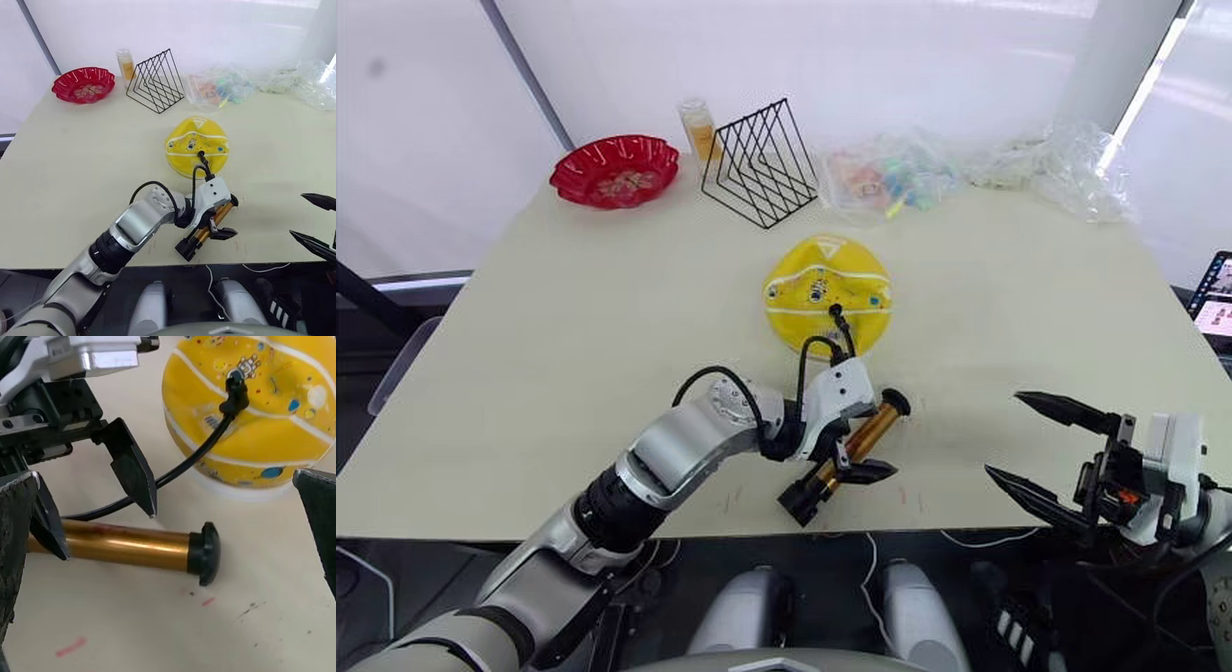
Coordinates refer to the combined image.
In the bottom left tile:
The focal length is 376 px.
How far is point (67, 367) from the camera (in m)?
0.211
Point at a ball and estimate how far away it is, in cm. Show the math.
Location: (266, 389)
Endpoints: (181, 450), (333, 336)
Size in the image = √((333 − 181)² + (450 − 336)²) = 190 px
Real size ≈ 16.3 cm
Depth = focal length × real size ÷ size in the image = 376 × 16.3 ÷ 190 = 32.3 cm
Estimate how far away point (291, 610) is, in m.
0.256
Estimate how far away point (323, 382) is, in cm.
29.6
